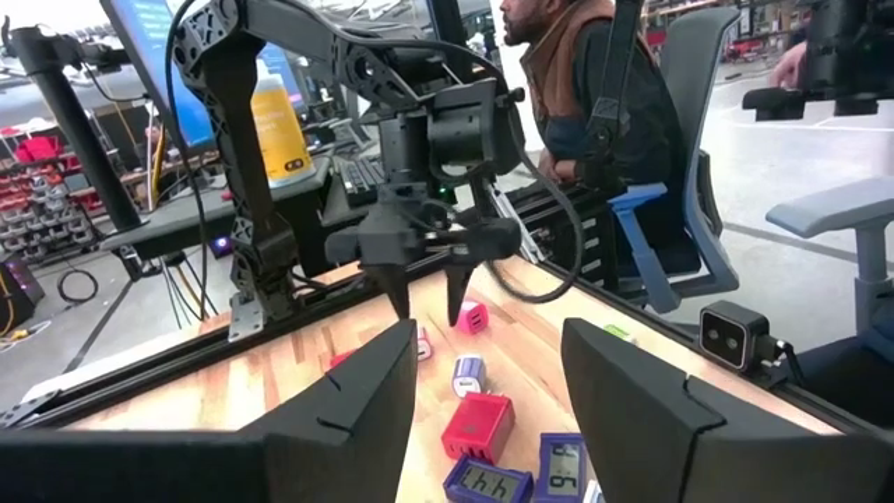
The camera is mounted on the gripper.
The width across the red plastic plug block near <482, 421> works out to 5.3 cm.
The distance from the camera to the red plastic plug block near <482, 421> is 38.5 cm.
